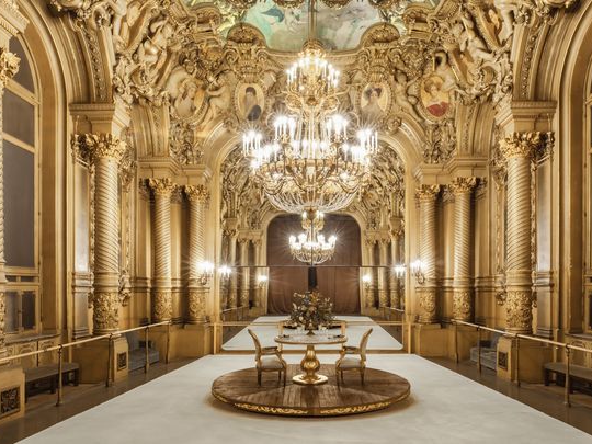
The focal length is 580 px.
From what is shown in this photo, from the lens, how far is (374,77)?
14.1 meters

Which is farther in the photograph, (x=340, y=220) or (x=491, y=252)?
(x=340, y=220)

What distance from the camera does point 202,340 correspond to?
14131 mm

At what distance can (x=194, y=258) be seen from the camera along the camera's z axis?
1466cm

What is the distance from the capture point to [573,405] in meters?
7.66

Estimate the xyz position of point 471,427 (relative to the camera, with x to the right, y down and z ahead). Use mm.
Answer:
(2042, 2379, 6686)

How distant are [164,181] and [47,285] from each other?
5037 mm

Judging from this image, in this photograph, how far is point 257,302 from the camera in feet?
102

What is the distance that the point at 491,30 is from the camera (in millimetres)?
10005

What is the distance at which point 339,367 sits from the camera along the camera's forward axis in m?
8.57

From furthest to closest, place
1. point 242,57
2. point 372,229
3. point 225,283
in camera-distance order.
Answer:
point 372,229
point 225,283
point 242,57

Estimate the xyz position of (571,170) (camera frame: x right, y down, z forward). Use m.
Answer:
(4.36, -0.81, 9.07)

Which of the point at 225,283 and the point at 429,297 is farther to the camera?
the point at 225,283

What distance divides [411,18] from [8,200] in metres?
8.54

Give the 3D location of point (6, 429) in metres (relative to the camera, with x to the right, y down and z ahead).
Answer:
(-3.21, 2.30, 6.51)

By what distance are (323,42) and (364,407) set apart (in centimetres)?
925

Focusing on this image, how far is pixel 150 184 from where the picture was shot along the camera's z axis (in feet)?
44.9

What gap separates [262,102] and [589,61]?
7.97 meters

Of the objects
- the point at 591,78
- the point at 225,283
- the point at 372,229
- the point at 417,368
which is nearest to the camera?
the point at 591,78

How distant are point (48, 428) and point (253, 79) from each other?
9.82 m

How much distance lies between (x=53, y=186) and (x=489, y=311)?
370 inches

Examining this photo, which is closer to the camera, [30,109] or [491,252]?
[30,109]

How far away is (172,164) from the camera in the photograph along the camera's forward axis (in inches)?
546
